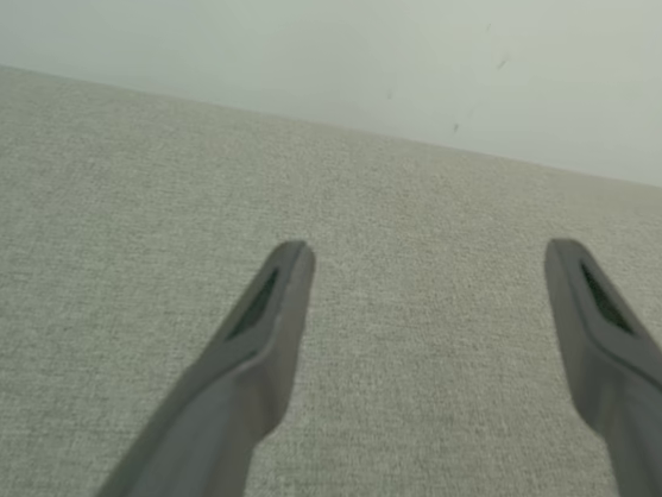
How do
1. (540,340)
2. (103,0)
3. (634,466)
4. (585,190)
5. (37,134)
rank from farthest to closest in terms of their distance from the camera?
1. (103,0)
2. (585,190)
3. (37,134)
4. (540,340)
5. (634,466)

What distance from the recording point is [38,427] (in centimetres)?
18.8

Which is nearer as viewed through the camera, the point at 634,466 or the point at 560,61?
the point at 634,466

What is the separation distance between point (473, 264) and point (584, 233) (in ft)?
0.317

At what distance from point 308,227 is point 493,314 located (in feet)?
0.312

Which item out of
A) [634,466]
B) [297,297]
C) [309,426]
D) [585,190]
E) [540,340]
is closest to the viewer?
[634,466]

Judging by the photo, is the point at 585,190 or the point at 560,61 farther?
the point at 560,61

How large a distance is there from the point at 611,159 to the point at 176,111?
1.940 feet

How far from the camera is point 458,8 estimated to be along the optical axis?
604mm

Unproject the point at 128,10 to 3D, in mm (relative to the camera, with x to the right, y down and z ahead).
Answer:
(-204, -240, 596)

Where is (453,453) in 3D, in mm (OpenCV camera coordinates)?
(41, 68, 202)

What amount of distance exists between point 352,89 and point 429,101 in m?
0.093

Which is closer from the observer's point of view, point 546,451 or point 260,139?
point 546,451

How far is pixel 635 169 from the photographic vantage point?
747 mm

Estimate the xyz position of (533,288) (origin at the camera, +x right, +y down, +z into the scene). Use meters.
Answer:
(0.098, 0.020, 0.281)

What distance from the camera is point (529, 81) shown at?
2.171ft

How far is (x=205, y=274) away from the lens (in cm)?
24.7

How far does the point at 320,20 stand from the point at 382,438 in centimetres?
50.8

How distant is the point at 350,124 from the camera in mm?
690

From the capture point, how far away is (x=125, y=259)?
0.812 ft

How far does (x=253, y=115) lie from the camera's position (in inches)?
15.75

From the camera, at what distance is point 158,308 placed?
0.229 meters

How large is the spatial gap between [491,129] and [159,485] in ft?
2.270
